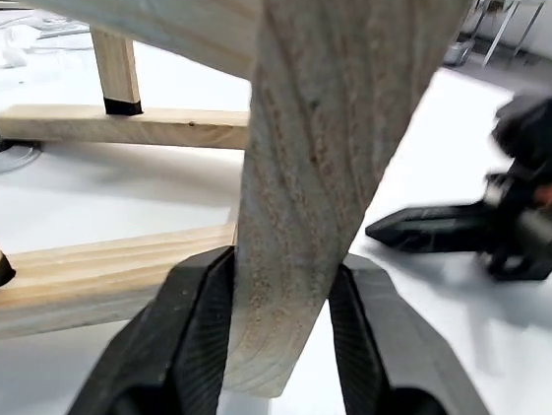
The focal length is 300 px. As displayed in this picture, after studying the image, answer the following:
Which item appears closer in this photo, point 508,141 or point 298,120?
point 298,120

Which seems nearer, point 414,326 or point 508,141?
point 414,326

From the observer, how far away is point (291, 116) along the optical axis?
0.063m

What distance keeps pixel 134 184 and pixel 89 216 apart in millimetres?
42

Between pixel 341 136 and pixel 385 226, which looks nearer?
pixel 341 136

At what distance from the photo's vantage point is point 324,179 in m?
0.068

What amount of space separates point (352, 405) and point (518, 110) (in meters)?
0.175

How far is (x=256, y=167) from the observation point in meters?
0.068

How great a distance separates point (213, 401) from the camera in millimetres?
68

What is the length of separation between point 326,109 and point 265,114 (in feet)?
0.040

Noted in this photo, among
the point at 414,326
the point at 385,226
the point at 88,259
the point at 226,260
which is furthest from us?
the point at 385,226

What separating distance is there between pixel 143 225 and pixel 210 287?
0.493ft

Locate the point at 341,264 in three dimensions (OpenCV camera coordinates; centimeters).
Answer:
(1.8, 1.5, 7.9)

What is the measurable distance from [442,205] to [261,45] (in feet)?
0.601

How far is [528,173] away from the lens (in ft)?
0.545

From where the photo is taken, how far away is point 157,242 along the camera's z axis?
13.3cm

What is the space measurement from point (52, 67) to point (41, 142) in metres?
0.207

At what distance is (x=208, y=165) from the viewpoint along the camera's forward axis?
264 mm

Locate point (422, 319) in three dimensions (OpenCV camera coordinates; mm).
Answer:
(31, 24, 61)

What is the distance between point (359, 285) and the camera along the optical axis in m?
0.070

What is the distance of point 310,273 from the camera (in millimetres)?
80

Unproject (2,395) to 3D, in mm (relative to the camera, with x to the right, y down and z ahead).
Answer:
(-115, 79, 117)

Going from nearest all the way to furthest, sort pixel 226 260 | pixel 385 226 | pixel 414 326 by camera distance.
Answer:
pixel 414 326 → pixel 226 260 → pixel 385 226
